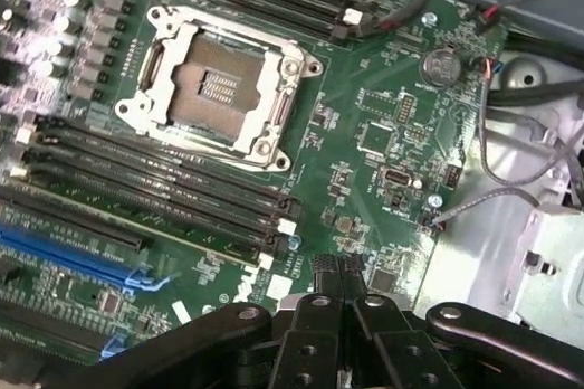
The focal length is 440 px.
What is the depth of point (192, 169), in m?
0.246
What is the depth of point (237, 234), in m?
0.244
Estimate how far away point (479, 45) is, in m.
0.250
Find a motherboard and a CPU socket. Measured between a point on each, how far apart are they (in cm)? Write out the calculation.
Motherboard: at (185, 127), depth ≈ 24.8 cm
CPU socket: at (218, 82), depth ≈ 24.8 cm
Offset across the image ≈ 3.2 cm
Depth offset = 24.8 - 24.8 = 0.0 cm
Straight-line distance = √(offset across the image² + depth offset²) = √(3.2² + 0.0²) = 3.2 cm
